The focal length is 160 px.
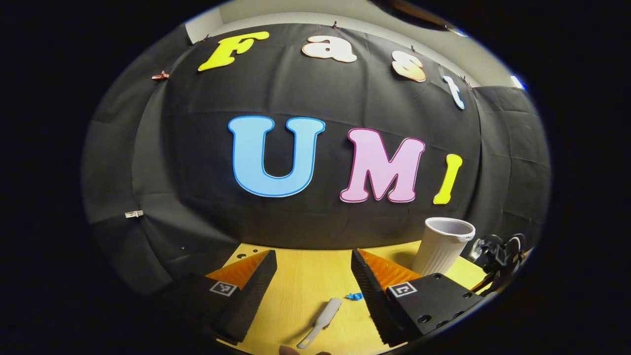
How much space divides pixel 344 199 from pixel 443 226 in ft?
1.61

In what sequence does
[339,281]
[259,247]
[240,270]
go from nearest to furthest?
[240,270]
[339,281]
[259,247]

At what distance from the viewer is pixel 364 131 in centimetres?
48.6

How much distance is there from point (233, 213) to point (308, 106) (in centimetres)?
49.0

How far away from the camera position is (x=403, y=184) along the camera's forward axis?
54.0 cm

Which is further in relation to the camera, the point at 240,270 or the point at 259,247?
the point at 259,247

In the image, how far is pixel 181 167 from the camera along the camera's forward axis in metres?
0.43

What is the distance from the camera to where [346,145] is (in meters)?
0.49

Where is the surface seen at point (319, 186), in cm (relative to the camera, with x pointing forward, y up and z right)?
(50.5, -2.2, 1.1)

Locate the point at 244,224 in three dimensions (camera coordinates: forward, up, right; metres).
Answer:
(0.530, -0.186, -0.270)

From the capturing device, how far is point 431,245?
1.226 feet

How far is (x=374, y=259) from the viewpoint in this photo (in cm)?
11.2

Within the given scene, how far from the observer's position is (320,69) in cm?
43.1

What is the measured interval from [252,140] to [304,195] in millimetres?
262

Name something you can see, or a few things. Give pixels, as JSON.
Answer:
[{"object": "pale wall", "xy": [296, 17]}, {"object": "reddish clip", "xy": [158, 76]}, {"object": "white clip", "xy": [133, 214]}]

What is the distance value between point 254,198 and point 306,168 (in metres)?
0.21

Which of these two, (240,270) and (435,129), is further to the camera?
(435,129)

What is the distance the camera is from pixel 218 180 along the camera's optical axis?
1.511 ft
